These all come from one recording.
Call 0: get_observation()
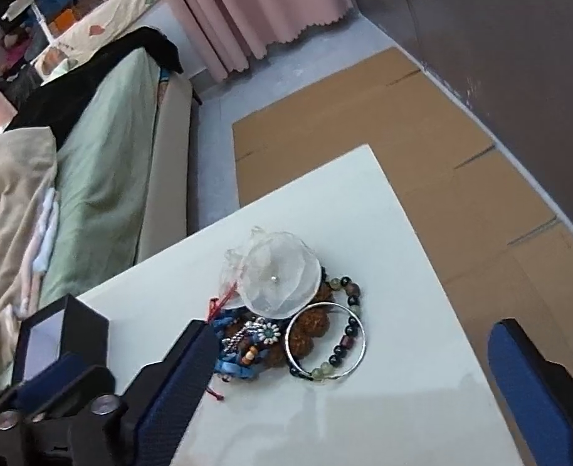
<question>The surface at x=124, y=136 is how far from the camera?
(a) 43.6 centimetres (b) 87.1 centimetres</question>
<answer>b</answer>
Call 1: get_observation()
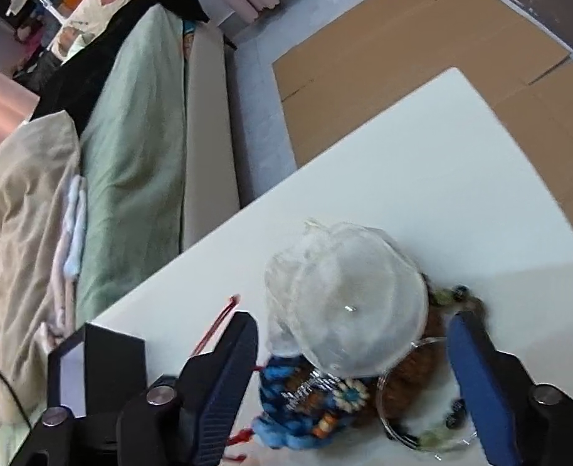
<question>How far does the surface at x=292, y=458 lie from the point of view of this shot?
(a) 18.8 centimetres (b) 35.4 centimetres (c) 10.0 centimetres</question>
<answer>a</answer>
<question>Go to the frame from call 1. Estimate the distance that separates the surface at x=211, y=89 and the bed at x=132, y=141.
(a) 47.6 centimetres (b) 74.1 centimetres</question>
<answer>a</answer>
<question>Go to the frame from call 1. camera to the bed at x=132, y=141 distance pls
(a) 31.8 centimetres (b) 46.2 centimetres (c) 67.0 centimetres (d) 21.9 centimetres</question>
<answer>c</answer>
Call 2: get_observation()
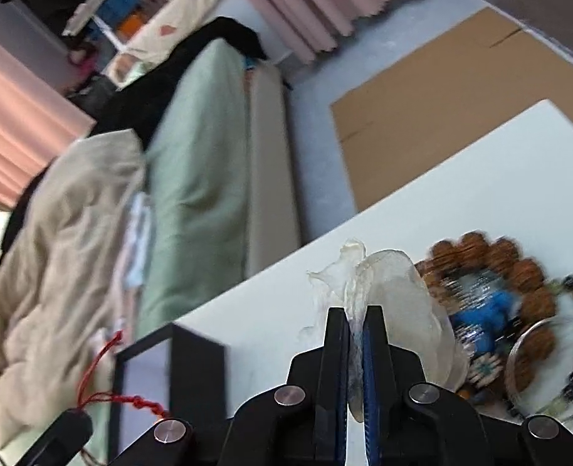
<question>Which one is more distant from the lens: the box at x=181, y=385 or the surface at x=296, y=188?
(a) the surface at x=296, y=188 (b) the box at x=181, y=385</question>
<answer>a</answer>
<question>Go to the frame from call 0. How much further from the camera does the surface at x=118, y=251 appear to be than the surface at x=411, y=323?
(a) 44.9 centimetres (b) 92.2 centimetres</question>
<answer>a</answer>
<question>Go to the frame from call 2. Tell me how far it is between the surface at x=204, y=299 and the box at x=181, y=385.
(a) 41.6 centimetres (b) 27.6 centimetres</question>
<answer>b</answer>
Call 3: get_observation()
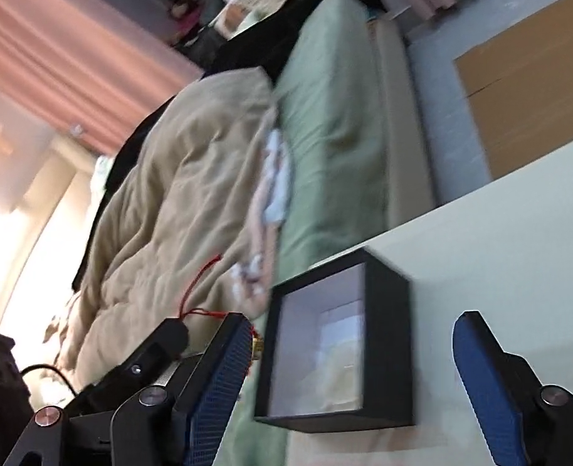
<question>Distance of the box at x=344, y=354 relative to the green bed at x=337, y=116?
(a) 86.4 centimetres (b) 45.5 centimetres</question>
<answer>b</answer>
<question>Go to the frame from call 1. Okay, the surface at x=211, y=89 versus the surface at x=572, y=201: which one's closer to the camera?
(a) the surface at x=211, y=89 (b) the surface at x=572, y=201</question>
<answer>b</answer>
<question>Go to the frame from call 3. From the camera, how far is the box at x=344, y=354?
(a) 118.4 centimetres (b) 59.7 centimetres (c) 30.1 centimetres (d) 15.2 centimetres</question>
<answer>c</answer>
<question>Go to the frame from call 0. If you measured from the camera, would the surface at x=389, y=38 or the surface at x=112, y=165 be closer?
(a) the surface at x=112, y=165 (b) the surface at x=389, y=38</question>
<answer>a</answer>
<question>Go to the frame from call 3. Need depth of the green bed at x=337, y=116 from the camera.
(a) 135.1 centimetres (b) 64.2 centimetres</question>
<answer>b</answer>
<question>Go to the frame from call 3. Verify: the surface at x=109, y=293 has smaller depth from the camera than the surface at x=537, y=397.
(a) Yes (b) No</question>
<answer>b</answer>
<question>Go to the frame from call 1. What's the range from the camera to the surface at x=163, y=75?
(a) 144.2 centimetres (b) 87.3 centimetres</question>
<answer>b</answer>
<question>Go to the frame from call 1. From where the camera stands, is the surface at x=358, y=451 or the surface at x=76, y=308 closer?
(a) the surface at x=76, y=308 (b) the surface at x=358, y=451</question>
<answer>b</answer>
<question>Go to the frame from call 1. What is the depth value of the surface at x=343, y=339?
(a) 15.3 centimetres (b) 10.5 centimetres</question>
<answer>a</answer>
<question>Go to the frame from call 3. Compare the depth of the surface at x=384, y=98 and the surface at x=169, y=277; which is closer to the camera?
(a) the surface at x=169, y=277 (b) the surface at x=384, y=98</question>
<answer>a</answer>
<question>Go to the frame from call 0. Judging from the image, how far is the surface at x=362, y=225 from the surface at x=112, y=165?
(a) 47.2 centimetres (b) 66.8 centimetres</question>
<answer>b</answer>
